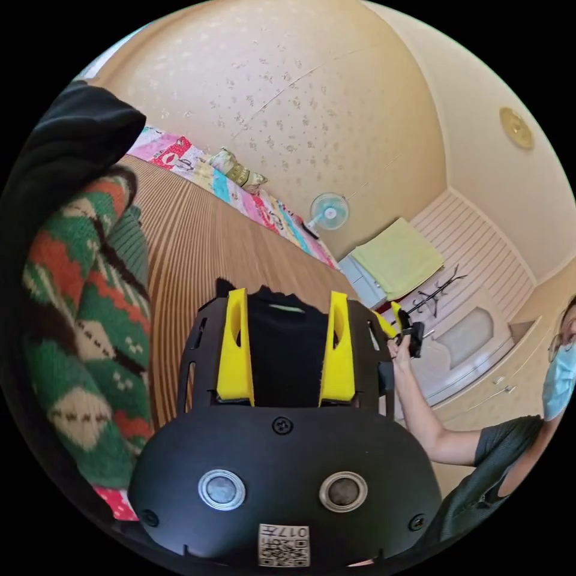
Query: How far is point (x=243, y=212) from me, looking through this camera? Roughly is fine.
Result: 3 ft
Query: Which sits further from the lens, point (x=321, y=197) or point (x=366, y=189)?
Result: point (x=366, y=189)
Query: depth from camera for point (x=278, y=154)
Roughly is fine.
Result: 5 ft
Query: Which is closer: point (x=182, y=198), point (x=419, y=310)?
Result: point (x=182, y=198)
